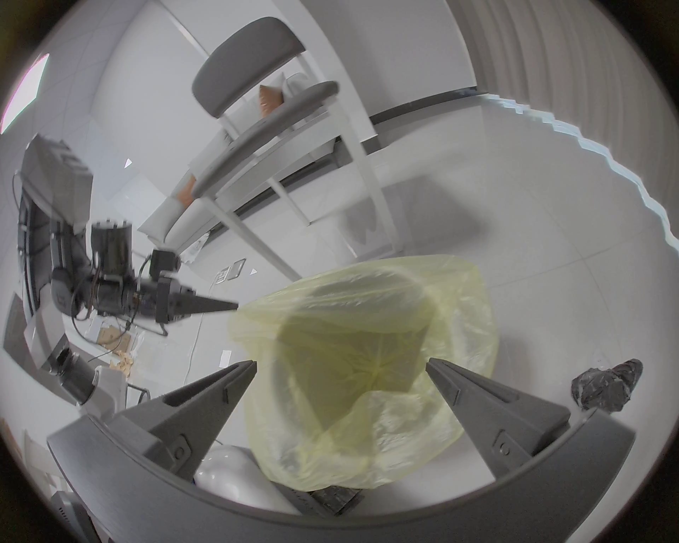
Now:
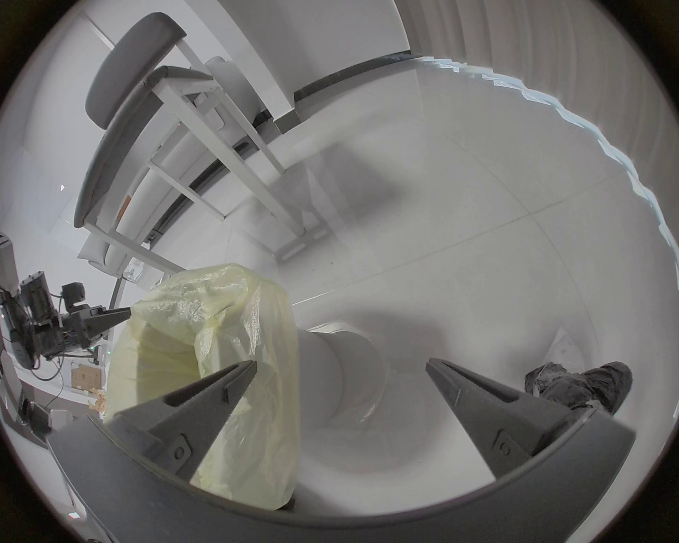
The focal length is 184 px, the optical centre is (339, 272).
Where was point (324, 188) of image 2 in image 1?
[416, 215]
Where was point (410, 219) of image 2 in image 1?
[493, 252]
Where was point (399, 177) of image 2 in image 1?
[483, 216]
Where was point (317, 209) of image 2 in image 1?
[412, 232]
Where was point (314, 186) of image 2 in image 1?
[406, 212]
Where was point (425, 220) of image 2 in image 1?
[504, 254]
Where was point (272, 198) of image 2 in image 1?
[388, 218]
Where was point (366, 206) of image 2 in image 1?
[456, 237]
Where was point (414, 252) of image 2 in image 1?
[496, 279]
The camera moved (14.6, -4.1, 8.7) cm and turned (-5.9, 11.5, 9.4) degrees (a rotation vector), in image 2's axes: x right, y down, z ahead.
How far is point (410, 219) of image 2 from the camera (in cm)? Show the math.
In image 1: (493, 252)
Lens distortion: too large to triangulate
Estimated depth ≈ 34.9 cm
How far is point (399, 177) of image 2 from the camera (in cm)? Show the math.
In image 1: (483, 216)
Lens distortion: too large to triangulate
Estimated depth ≈ 40.6 cm
